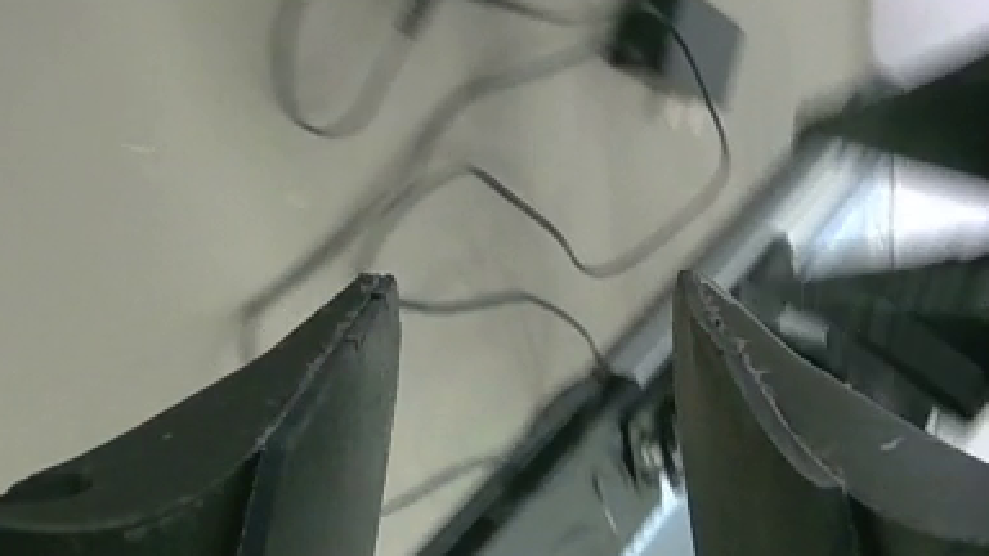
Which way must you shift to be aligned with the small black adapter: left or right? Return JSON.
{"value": "right"}
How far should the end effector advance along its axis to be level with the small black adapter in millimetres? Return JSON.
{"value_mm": 276}
